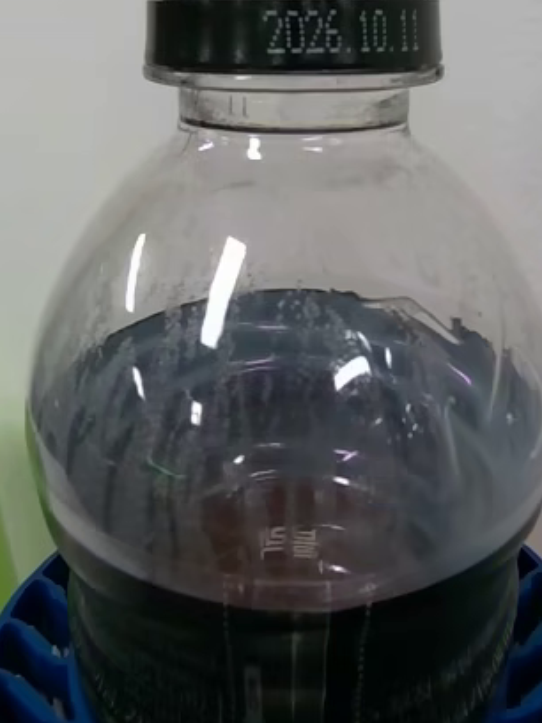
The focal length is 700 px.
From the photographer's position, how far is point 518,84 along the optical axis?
23.7cm

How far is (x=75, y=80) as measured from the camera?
0.281 metres

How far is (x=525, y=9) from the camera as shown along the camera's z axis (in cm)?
22.5

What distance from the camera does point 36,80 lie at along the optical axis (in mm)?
288

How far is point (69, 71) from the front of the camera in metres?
0.281

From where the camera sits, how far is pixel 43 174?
1.023 feet

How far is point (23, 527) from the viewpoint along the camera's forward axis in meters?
0.444

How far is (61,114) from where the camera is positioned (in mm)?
292

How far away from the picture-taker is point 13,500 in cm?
43.8
